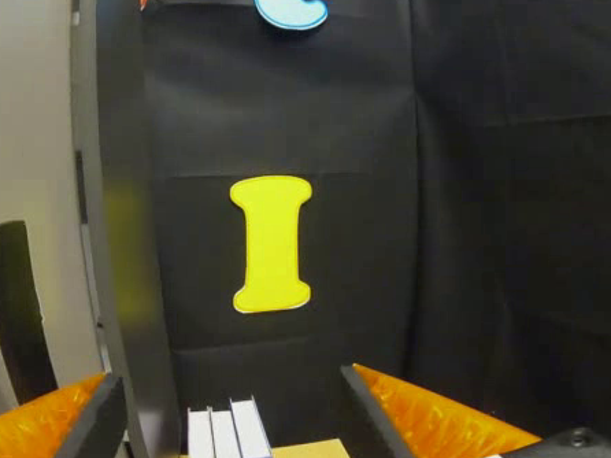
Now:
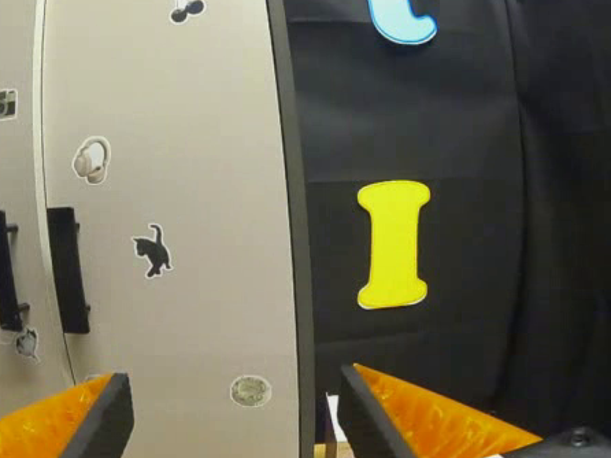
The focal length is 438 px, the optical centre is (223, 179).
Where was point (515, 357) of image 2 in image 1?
[413, 367]
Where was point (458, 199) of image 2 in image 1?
[344, 196]
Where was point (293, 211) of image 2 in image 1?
[91, 223]
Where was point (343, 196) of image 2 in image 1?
[214, 192]
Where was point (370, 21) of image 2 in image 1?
[253, 4]
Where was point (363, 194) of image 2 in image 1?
[237, 189]
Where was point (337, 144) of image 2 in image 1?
[210, 136]
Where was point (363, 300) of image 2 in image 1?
[239, 304]
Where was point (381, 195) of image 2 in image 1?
[257, 191]
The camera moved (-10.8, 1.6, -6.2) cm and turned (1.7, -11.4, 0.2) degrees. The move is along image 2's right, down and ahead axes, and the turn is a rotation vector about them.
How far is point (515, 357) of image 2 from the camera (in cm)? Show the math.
Match in image 1: (413, 367)
Lens distortion: too large to triangulate
Estimated depth ~ 87.2 cm
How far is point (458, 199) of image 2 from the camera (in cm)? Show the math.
Match in image 1: (344, 196)
Lens distortion: too large to triangulate
Estimated depth ~ 92.7 cm
